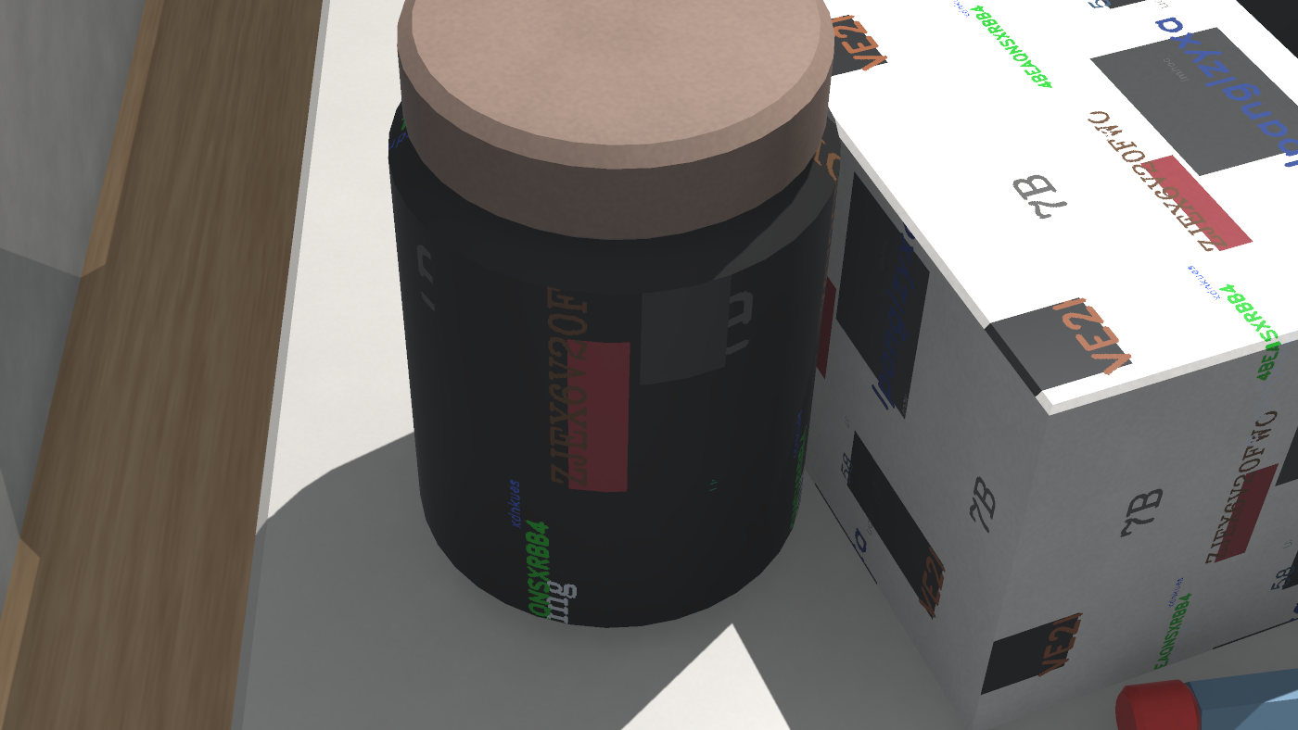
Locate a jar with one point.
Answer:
[613,290]

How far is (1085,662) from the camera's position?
28.2 centimetres

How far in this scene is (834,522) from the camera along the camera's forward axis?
12.32 inches

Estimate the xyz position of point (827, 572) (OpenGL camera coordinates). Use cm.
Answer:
(2.8, -3.3, -30.6)

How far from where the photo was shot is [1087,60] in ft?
0.932

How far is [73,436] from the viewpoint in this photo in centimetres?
134.0

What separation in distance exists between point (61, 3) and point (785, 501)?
1234 mm

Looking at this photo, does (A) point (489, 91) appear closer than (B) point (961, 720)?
Yes

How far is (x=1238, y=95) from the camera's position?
0.279 metres

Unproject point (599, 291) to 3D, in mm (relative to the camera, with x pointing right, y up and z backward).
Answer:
(-6, 9, -241)

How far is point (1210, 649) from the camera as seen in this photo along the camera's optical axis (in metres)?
0.295

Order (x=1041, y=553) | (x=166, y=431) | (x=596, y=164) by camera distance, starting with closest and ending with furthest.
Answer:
1. (x=596, y=164)
2. (x=1041, y=553)
3. (x=166, y=431)

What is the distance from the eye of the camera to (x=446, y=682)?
0.950ft

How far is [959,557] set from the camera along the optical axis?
0.889 feet

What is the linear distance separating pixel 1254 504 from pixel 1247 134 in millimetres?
52

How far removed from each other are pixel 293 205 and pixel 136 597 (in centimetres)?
38.6

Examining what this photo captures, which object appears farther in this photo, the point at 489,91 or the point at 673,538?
the point at 673,538

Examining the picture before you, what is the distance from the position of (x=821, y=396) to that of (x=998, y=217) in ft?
0.179
